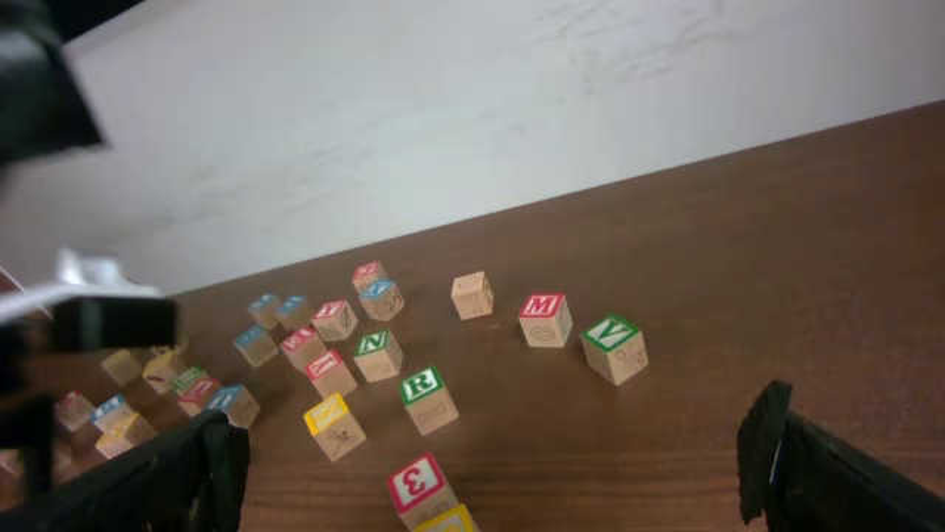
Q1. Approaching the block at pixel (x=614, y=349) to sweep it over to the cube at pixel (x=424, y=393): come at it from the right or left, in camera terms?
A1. right

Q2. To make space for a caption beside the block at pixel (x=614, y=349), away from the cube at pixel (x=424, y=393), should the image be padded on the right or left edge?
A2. right

